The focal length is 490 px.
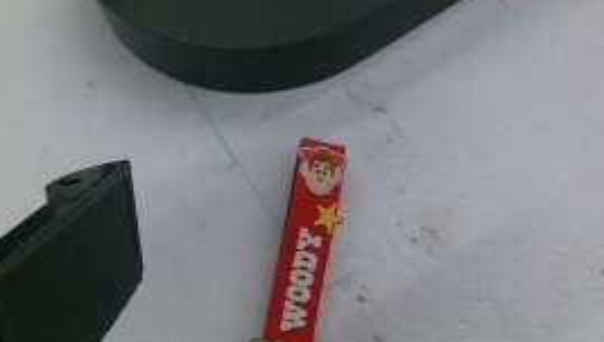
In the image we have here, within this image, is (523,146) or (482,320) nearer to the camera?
(482,320)

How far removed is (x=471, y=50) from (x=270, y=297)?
0.14 meters

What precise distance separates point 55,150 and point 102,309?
138 millimetres

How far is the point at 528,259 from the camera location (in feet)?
0.57

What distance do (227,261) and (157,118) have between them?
0.219 feet

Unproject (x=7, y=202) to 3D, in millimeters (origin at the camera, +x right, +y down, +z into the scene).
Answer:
(-110, 12, 189)

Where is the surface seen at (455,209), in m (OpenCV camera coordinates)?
(0.058, 0.014, 0.182)

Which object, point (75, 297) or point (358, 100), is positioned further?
point (358, 100)

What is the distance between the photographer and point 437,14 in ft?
0.72

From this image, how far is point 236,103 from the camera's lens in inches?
8.02

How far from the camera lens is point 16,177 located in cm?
19.3

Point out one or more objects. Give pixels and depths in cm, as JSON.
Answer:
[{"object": "keychain", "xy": [304, 270], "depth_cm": 16.5}]

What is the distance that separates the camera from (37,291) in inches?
2.50

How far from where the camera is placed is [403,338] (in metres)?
0.17

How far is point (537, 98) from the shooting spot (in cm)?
20.1

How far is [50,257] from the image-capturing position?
0.07m

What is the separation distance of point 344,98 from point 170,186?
7.8 centimetres

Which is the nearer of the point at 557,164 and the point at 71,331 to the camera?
the point at 71,331
